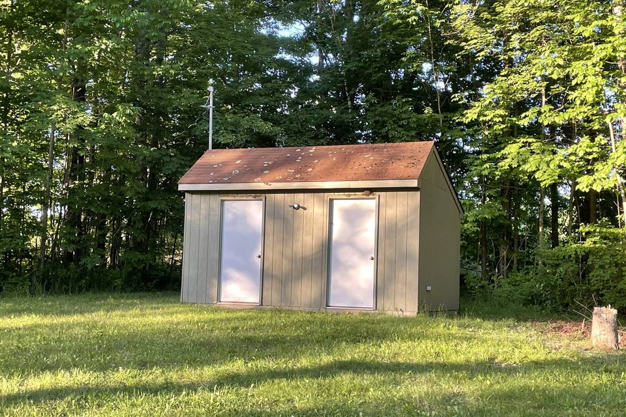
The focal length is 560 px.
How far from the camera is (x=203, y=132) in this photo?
52.3ft

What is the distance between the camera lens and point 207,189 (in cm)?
1034

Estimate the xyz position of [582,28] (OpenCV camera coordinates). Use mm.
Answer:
(5192, -3459, 10875)

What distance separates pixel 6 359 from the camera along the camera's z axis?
532cm

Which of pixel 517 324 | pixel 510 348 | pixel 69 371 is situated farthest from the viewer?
pixel 517 324

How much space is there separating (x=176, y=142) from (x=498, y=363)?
43.5 ft

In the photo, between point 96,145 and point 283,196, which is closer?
point 283,196

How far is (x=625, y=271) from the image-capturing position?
461 inches

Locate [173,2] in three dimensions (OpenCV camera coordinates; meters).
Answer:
(-3.33, -4.90, 13.46)

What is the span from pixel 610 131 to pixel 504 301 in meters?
4.47

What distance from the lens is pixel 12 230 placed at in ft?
44.2

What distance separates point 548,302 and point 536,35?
6.27 metres

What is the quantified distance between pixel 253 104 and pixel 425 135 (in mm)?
5345

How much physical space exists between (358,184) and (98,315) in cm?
453

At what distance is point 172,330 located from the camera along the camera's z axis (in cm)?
711

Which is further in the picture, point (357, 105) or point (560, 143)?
point (357, 105)

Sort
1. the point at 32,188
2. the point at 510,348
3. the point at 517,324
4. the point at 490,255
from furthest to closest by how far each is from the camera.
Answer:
the point at 490,255 → the point at 32,188 → the point at 517,324 → the point at 510,348

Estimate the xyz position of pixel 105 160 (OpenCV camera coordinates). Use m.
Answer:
(-5.36, -1.24, 14.58)

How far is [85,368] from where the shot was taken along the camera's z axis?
5.00 m

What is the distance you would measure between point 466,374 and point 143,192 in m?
12.0

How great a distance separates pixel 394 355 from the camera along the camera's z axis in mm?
5828

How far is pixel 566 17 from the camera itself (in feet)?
39.6
